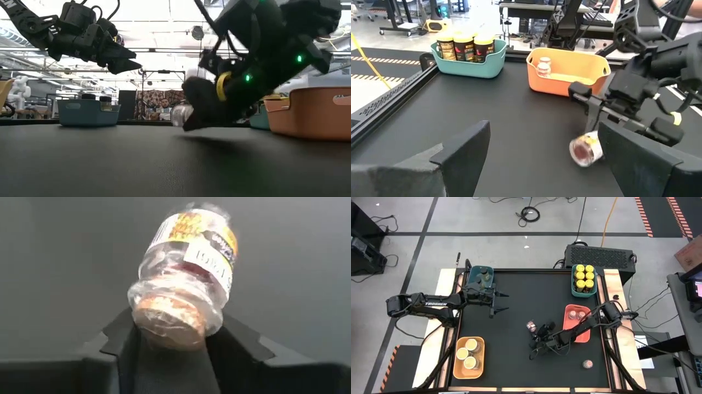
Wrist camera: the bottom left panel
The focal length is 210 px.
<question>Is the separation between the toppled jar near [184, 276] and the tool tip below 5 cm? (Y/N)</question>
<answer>Y</answer>
